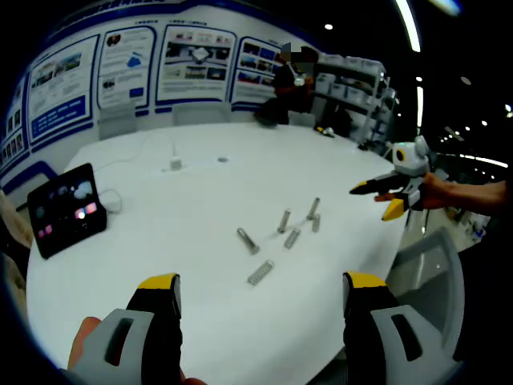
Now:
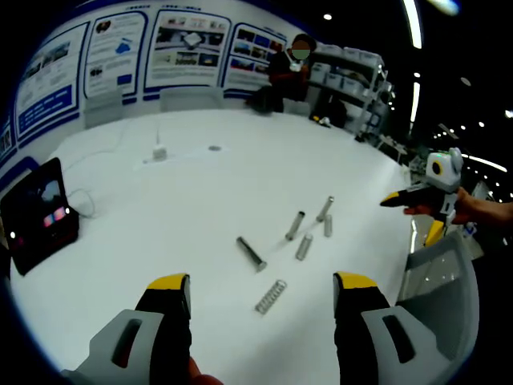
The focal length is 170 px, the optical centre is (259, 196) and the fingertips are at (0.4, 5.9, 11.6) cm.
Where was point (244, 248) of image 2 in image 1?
[242, 236]
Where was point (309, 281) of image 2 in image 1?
[296, 265]
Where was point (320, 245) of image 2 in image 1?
[307, 238]
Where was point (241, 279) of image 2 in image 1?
[237, 260]
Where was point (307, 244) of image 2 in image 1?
[295, 236]
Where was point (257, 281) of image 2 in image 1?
[251, 261]
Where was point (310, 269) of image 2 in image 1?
[297, 255]
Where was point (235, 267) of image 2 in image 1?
[234, 250]
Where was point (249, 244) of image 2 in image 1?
[247, 233]
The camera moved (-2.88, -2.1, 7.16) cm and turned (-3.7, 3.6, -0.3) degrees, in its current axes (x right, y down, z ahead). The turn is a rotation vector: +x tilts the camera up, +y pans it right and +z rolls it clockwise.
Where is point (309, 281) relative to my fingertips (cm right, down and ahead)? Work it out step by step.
Match in image 1: (296, 265)
Lens distortion: too large to triangulate
Depth ≈ 21.8 cm
Right of the camera ≈ 7.4 cm
Down from the camera ≈ 12.4 cm
From the fingertips = (right, down, depth) - fingertips = (7.4, 12.4, 21.8) - (0.4, 5.9, 11.6) = (7.0, 6.5, 10.2) cm
Between the fingers? no
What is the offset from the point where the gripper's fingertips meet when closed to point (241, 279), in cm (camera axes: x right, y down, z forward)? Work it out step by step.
Match in image 1: (237, 260)
Lens distortion: too large to triangulate
Depth ≈ 20.4 cm
Right of the camera ≈ -2.3 cm
Down from the camera ≈ 10.9 cm
From the fingertips = (right, down, depth) - fingertips = (-2.3, 10.9, 20.4) - (0.4, 5.9, 11.6) = (-2.7, 5.0, 8.8) cm
Between the fingers? no
